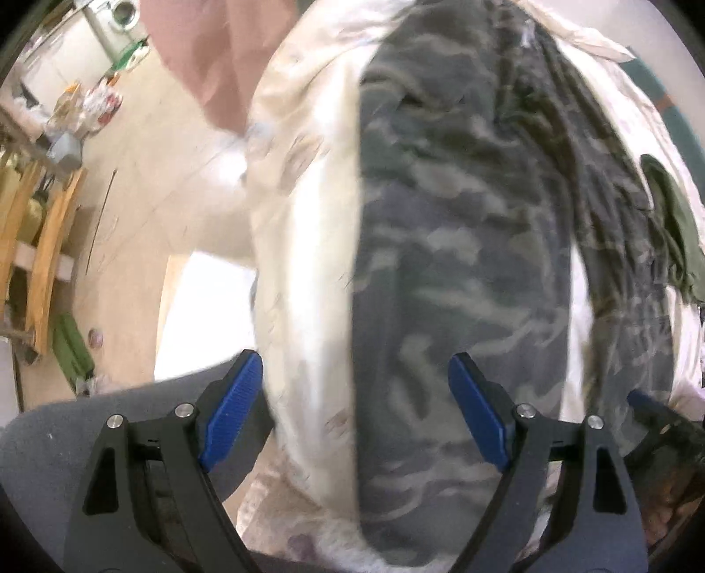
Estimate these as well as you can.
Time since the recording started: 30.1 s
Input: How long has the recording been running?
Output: The recording has been running for 30.1 seconds.
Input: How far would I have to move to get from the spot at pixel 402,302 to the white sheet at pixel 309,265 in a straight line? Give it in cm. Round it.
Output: 7 centimetres.
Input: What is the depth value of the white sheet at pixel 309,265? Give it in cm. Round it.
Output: 19 centimetres.
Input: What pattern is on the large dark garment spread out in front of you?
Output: It has a camouflage pattern in dark and lighter greyish tones.
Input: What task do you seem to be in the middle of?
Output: Handling laundry, probably folding clothes
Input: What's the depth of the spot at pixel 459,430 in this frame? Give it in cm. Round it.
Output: 17 centimetres.
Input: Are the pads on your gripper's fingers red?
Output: No, they're blue.
